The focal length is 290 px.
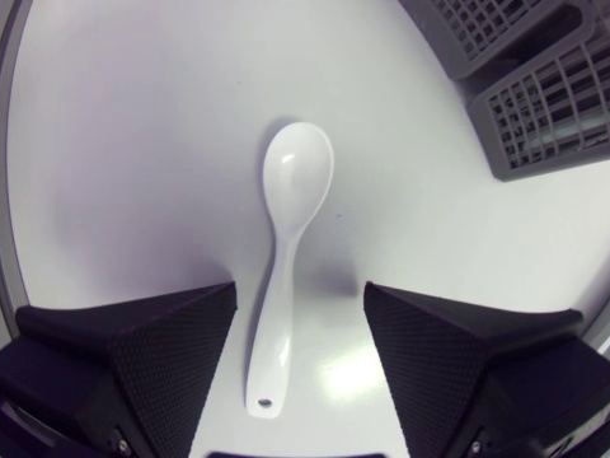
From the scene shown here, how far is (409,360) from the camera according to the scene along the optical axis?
0.073m

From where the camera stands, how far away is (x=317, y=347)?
0.120 meters

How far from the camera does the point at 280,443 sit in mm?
116

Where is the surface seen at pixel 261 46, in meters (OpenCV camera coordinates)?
(-0.021, -0.089, 0.120)

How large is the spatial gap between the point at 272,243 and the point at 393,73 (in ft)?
0.341

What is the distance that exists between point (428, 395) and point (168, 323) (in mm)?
69

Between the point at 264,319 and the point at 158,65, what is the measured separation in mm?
131

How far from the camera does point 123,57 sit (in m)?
0.111

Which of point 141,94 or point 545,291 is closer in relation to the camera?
point 141,94

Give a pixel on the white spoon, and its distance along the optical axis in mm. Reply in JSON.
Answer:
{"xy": [284, 256], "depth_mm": 119}

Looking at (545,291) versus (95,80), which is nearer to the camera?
(95,80)

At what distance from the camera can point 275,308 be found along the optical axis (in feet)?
0.387

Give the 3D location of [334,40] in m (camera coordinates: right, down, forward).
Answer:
(0.015, -0.096, 0.124)

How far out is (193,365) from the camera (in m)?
0.079

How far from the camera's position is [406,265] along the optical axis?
0.126 meters

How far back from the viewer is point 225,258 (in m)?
0.116

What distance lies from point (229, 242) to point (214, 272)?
0.047 feet
